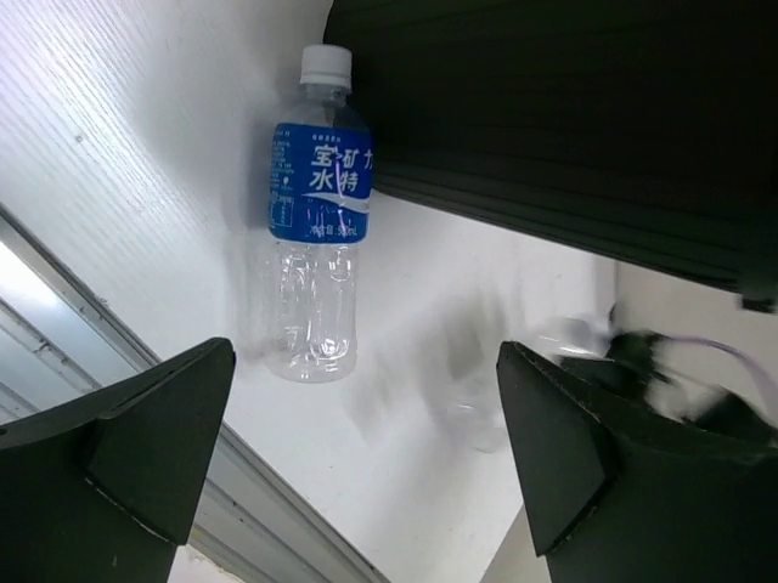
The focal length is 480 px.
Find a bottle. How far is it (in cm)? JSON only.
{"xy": [322, 145], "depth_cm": 27.4}
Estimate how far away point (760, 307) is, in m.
0.216
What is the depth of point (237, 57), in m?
0.278
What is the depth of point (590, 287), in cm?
83.9
